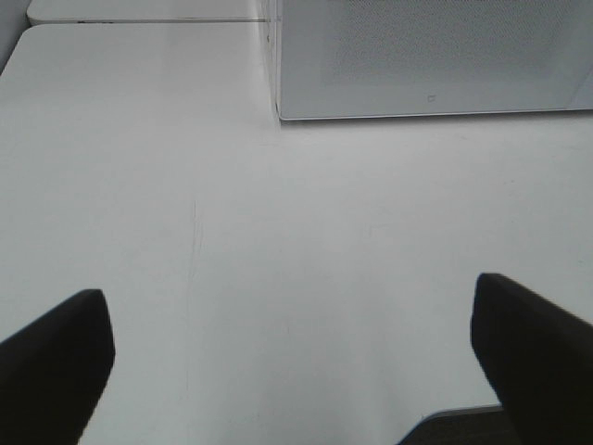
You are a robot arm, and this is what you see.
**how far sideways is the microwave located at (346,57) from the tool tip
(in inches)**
2.3 in right

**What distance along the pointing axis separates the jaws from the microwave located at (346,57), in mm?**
390 mm

